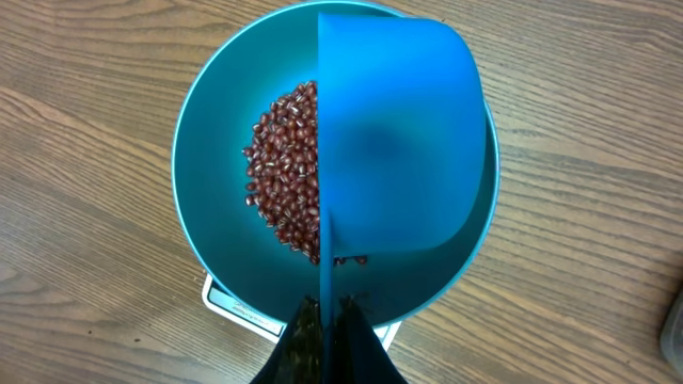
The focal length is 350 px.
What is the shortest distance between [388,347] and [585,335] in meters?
0.14

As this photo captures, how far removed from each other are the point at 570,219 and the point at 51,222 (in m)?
0.44

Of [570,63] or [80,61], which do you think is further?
[80,61]

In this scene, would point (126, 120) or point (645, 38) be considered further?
point (126, 120)

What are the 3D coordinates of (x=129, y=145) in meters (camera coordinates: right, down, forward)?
(-0.182, -0.039, 0.300)

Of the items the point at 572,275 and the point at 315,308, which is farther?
the point at 572,275

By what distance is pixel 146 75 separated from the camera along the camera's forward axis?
29.5 cm

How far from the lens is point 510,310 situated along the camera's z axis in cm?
25.8

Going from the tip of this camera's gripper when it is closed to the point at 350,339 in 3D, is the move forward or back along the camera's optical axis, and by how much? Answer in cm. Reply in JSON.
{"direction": "back", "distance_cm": 2.7}

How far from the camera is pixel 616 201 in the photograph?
0.797 feet

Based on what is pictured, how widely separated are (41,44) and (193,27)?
149 millimetres

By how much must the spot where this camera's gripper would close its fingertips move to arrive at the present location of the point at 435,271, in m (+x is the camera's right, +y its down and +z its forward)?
(0.050, 0.007, 0.082)

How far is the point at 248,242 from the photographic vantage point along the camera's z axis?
217mm

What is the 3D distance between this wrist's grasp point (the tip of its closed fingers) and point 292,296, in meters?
0.11

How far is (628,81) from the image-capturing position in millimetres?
238

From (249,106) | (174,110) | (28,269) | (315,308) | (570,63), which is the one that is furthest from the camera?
(28,269)

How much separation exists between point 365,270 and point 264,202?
80 millimetres

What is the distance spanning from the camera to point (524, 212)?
9.96 inches

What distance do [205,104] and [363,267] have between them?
0.14 m

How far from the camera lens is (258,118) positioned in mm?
230

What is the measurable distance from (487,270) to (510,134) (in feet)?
0.33

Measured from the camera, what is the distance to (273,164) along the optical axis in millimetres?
226

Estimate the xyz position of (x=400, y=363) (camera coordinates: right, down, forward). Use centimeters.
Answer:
(4.9, 13.8, 27.4)

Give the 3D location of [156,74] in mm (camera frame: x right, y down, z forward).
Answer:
(-155, -99, 293)

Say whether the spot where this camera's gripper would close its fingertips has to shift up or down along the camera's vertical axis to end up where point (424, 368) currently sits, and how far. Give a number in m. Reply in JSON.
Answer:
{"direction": "down", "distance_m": 0.106}

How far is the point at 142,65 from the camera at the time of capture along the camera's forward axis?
11.60 inches

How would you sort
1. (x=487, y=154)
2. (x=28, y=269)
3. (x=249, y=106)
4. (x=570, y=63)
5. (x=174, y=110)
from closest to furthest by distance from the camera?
(x=487, y=154) < (x=249, y=106) < (x=570, y=63) < (x=174, y=110) < (x=28, y=269)
